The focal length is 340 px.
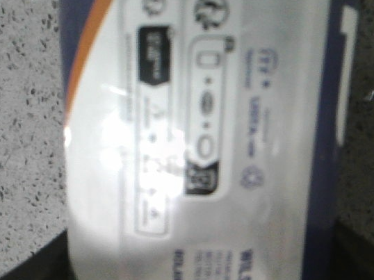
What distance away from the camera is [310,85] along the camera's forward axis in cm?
6.4

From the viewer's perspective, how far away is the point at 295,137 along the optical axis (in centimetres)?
6.5

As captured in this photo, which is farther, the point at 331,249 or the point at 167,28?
the point at 331,249

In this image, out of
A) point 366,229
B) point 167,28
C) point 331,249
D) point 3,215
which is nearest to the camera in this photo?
point 167,28

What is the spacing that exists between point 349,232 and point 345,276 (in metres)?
0.01

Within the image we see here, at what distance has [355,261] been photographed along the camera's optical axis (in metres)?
0.08

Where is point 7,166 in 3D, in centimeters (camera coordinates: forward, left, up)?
(15.7, 8.1, -1.2)

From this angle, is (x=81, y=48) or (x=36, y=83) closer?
(x=81, y=48)

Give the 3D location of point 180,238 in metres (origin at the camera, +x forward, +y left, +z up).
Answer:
(0.067, 0.001, -0.019)

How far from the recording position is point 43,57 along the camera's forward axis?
0.473ft

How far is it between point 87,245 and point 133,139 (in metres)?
0.03

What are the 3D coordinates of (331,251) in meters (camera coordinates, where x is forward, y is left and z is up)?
(0.087, -0.037, -0.028)

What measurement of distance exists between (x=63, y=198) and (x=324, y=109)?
12.5cm

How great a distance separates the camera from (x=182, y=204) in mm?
66

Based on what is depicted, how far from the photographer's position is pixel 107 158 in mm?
68

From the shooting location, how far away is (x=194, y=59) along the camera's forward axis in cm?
6.1

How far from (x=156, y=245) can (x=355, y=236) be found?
5.5 cm

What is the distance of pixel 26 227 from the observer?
0.528 ft

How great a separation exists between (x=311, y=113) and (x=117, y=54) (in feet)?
0.13

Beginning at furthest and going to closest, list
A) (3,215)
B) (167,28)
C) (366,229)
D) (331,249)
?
(3,215)
(366,229)
(331,249)
(167,28)

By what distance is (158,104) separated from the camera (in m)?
0.06

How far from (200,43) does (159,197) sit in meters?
0.03

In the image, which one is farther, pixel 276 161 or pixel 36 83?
pixel 36 83
